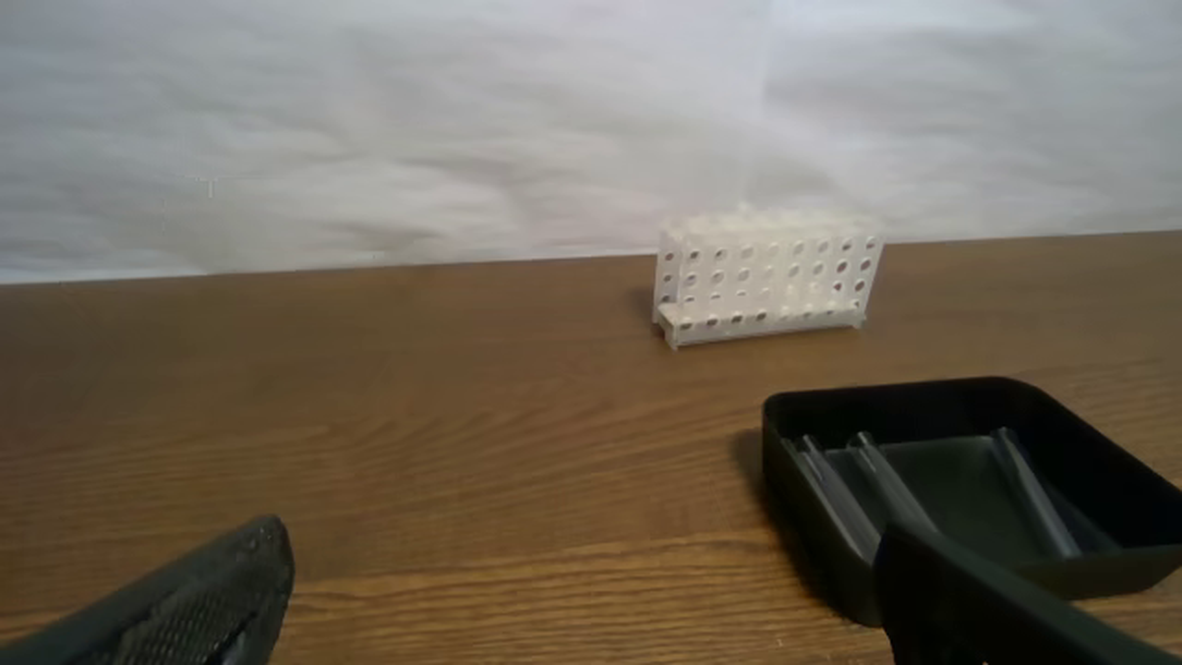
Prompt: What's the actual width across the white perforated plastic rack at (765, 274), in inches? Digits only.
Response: 4.0

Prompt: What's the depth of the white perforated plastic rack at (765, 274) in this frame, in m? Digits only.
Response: 0.473

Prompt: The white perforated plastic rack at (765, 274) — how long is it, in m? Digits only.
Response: 0.182

